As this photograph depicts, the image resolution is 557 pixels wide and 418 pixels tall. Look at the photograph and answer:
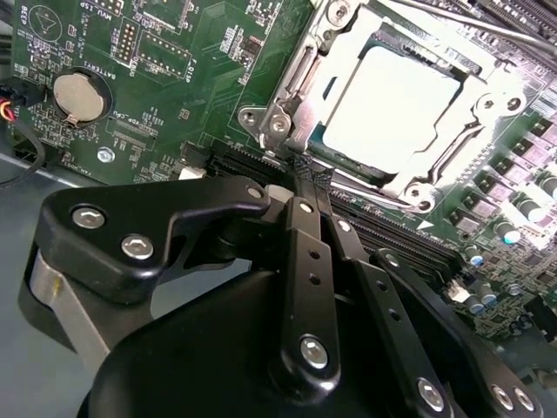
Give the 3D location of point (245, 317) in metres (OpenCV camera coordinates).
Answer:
(-0.007, 0.023, 0.073)

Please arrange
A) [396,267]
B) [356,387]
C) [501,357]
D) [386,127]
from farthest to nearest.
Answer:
1. [501,357]
2. [386,127]
3. [396,267]
4. [356,387]

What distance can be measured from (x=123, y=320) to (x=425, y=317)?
0.080m

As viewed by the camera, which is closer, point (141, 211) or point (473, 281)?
point (141, 211)

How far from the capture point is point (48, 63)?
0.138m

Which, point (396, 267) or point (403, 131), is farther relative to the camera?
point (403, 131)

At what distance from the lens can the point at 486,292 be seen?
0.625 feet

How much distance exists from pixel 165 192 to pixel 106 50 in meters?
0.081

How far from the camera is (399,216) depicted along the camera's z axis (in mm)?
172

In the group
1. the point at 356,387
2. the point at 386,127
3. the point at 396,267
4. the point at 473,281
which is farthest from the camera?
the point at 473,281

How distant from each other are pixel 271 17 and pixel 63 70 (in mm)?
85

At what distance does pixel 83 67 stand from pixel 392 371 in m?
0.152

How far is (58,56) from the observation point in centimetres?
13.7

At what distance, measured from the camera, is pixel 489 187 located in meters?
0.156

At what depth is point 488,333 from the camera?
218 mm

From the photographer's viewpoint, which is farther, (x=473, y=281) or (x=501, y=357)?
(x=501, y=357)

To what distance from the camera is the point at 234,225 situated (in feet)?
0.346

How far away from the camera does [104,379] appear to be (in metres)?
0.052

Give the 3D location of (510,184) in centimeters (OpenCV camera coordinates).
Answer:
(10.8, -1.1, 15.8)

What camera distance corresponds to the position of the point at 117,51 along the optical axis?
0.443 feet

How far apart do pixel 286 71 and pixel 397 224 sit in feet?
0.305

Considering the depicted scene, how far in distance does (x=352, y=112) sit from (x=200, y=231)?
3.11 inches

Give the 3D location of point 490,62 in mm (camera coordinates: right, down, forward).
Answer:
(82, -56, 131)
